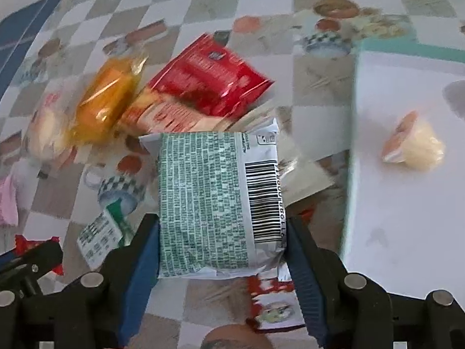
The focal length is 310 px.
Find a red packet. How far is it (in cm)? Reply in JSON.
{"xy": [207, 75], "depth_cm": 24.9}
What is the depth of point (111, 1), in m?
0.444
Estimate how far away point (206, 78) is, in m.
0.249
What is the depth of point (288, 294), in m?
0.167
